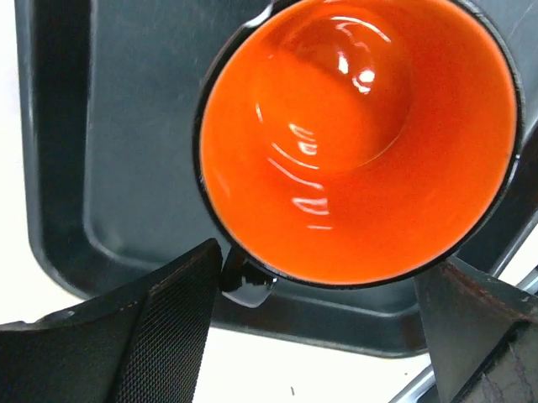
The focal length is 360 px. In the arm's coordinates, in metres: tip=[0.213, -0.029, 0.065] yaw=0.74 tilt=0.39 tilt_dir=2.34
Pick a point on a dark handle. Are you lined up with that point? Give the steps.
Dark handle: pixel (244, 285)
Spot straight below the gripper: (317, 192)
Offset right in the image ≈ -0.026 m
Offset up in the image ≈ -0.003 m
Image right, in the arm's axes = (cos(yaw), sin(yaw)) = (cos(0.74), sin(0.74)) = (0.738, 0.674)
Image up, in the arm's axes = (-sin(yaw), cos(yaw)) = (-0.674, 0.738)
Move = offset right * image right + offset up * image up = -0.026 * (0.738, 0.674) + (-0.003) * (-0.674, 0.738) = (-0.017, -0.020) m
New position = tip + move = (0.213, -0.029) + (-0.017, -0.020) = (0.196, -0.049) m
Length of the move = sqrt((-0.017)^2 + (-0.020)^2) = 0.026 m
Lined up (within 0.02 m)? 0.026 >= 0.02, so no
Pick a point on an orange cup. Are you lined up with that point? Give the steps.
Orange cup: pixel (358, 135)
Spot straight below the gripper: (317, 192)
Offset right in the image ≈ 0.017 m
Offset up in the image ≈ 0.040 m
Image right, in the arm's axes = (cos(yaw), sin(yaw)) = (cos(0.74), sin(0.74)) = (0.738, 0.674)
Image up, in the arm's axes = (-sin(yaw), cos(yaw)) = (-0.674, 0.738)
Move = offset right * image right + offset up * image up = 0.017 * (0.738, 0.674) + 0.040 * (-0.674, 0.738) = (-0.014, 0.041) m
New position = tip + move = (0.213, -0.029) + (-0.014, 0.041) = (0.199, 0.012) m
Length of the move = sqrt((-0.014)^2 + 0.041^2) = 0.043 m
Lined up (within 0.02 m)? 0.043 >= 0.02, so no
